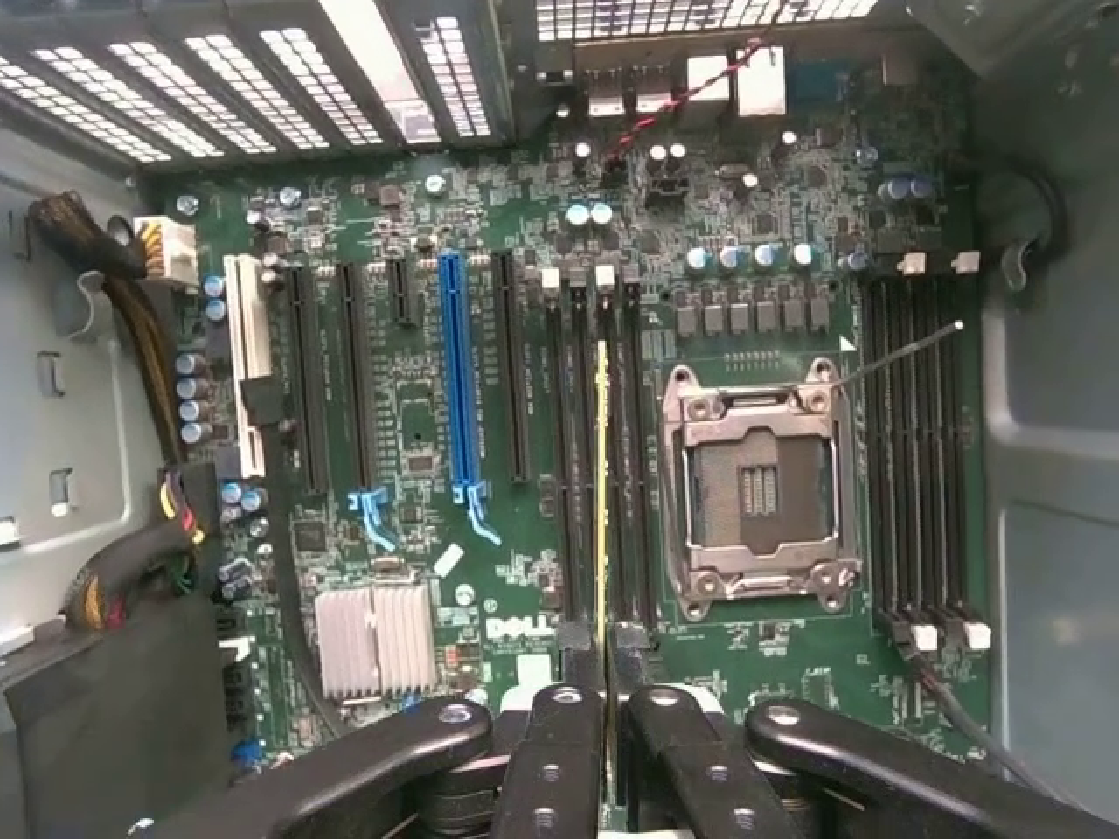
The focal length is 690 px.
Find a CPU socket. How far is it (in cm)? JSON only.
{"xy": [759, 464], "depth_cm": 27.0}
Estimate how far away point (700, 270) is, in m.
0.269
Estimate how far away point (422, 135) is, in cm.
25.4
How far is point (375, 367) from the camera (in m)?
0.275
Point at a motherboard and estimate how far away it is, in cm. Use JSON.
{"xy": [565, 359], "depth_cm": 27.0}
